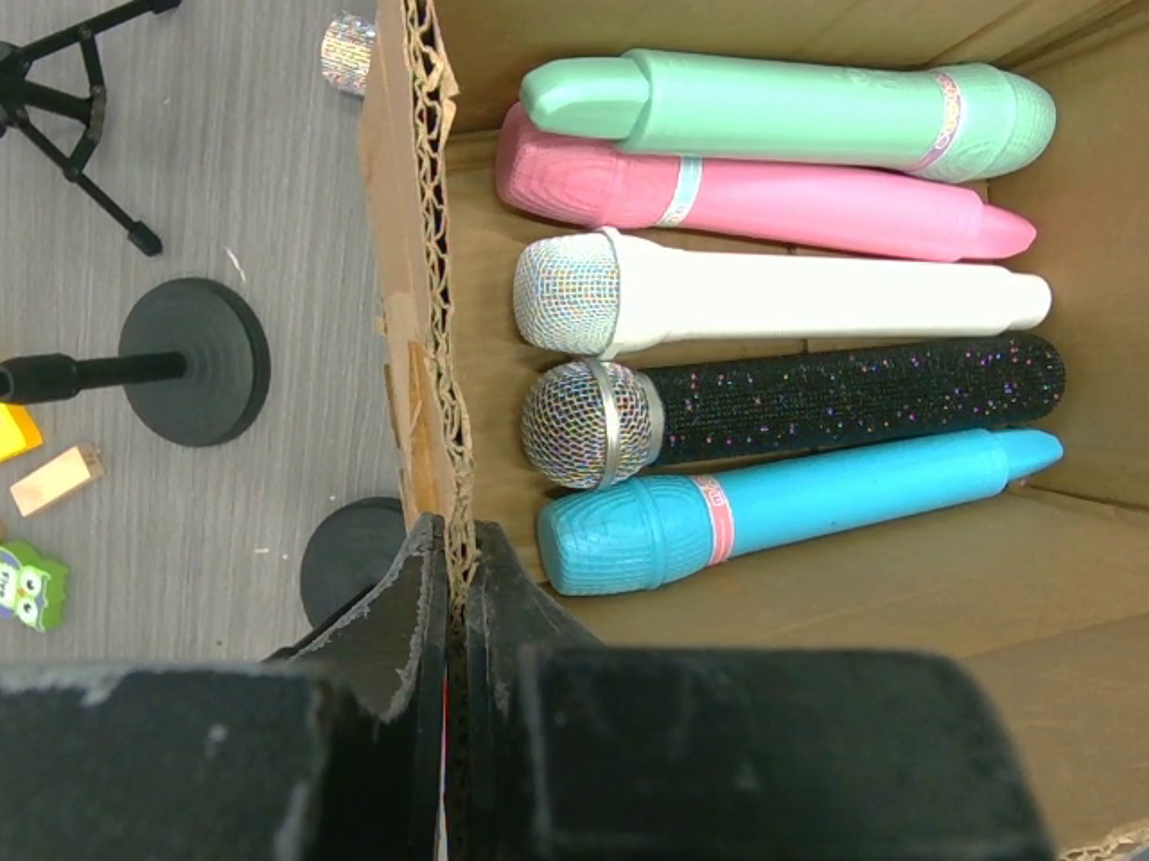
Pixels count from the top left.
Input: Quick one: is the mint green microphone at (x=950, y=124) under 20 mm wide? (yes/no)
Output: no
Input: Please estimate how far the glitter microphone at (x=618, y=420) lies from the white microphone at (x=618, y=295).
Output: about 45 mm
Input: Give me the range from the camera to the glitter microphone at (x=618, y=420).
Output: about 278 mm
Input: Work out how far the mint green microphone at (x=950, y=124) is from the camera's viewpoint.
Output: about 292 mm
